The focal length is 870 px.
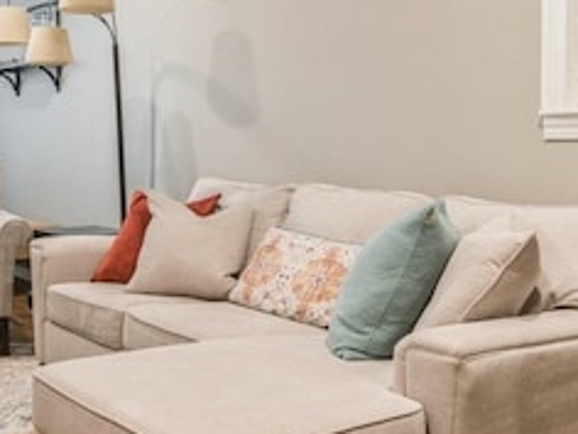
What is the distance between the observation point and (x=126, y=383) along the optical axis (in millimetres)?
2011

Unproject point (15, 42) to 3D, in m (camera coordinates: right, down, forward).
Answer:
(-1.55, -0.99, 4.75)

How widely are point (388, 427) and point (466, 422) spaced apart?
20cm

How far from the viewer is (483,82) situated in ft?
10.2

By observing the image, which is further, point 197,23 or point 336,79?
point 197,23

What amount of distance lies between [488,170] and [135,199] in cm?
136

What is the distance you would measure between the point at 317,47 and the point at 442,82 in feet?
2.14

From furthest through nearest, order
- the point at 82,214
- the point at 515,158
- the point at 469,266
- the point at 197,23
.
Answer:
1. the point at 82,214
2. the point at 197,23
3. the point at 515,158
4. the point at 469,266

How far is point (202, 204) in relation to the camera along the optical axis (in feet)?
11.4

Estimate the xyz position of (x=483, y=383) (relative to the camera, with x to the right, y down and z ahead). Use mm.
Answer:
(406, 356, 2058)

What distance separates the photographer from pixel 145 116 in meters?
4.70

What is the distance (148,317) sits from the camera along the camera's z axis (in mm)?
2947

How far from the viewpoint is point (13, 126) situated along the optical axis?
616 cm

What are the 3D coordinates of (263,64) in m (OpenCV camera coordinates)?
(-0.12, -0.69, 3.94)

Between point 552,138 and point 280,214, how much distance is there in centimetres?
99

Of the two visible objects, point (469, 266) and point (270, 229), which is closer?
point (469, 266)

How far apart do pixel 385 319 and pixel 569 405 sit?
0.46m

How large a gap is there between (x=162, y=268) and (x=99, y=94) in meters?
2.21

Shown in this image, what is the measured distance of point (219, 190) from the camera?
3.69 m

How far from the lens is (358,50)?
11.5ft

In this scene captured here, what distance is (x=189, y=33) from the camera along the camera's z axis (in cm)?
433

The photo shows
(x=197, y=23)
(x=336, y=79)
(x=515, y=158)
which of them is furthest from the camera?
(x=197, y=23)
